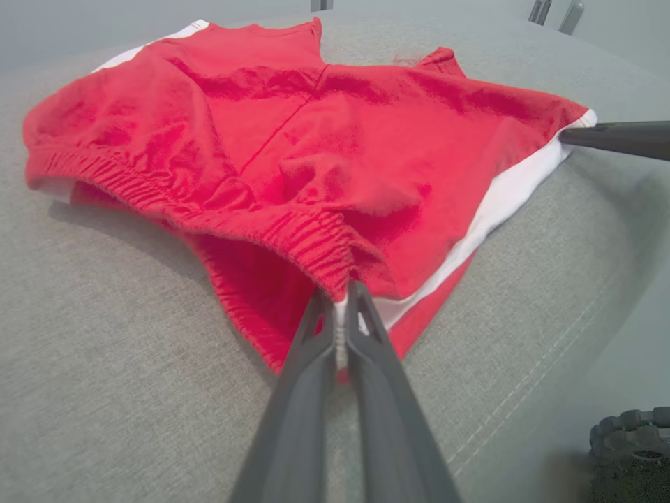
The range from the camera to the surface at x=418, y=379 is 14.4 cm.
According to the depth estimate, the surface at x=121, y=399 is 12.8 cm from the camera.
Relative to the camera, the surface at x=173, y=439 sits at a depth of 12.2 cm.
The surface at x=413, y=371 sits 14.6 cm from the camera.
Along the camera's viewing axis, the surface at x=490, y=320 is 16.5 cm out.
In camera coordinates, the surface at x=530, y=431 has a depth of 14.2 cm.
